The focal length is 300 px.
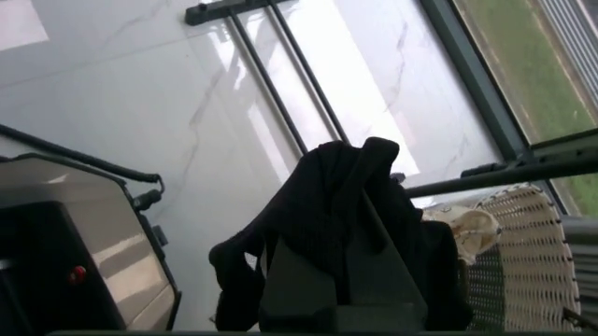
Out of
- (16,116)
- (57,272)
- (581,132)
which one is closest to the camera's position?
(57,272)

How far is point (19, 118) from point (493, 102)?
4.902 feet

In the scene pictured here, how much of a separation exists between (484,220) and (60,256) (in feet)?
2.19

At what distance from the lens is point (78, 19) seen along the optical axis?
805 millimetres

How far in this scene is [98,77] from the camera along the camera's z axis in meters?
0.79

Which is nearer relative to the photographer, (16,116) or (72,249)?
(72,249)

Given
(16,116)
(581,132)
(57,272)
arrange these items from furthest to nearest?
(581,132)
(16,116)
(57,272)

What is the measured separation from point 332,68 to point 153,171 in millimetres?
644

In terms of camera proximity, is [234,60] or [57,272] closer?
[57,272]

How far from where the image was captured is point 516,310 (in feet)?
2.17

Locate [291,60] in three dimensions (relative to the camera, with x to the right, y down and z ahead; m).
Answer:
(-0.017, -0.347, 0.971)

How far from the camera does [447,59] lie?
1.22 meters

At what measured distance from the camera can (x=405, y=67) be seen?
112.5cm

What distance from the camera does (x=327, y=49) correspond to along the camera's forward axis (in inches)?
40.42

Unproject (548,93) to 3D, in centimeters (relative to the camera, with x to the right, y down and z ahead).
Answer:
(86.3, -25.6, 102.4)

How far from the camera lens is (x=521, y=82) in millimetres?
1080

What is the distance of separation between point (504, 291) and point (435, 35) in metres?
0.99

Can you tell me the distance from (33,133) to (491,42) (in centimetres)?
145.4

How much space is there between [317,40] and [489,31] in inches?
25.38

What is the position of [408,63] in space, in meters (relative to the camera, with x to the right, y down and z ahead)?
(0.420, -0.393, 1.134)

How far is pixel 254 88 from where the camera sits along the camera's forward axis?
0.93 meters

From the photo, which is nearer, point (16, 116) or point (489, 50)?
point (16, 116)

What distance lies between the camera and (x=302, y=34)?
1007 mm
